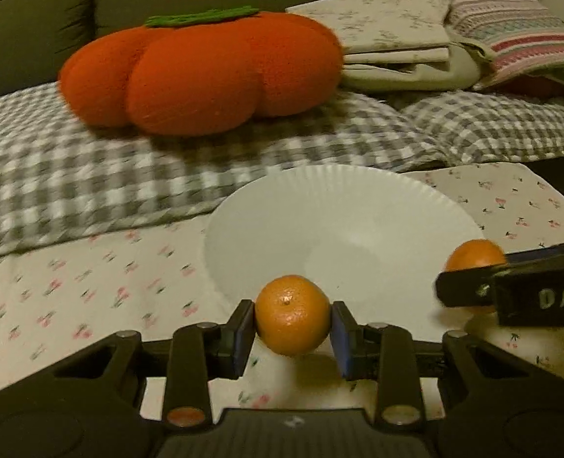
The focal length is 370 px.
Depth-wise, the spot at (277,404) or the spot at (208,298): which comes first?
Options: the spot at (208,298) | the spot at (277,404)
Answer: the spot at (277,404)
What's the z-distance of the spot at (62,89) from the camera?
Options: 49 inches | 21 inches | 32 inches | 14 inches
Answer: 14 inches
How far away from the viewer does the spot at (65,224) sit?
Options: 7 inches | 12 inches
Answer: 12 inches
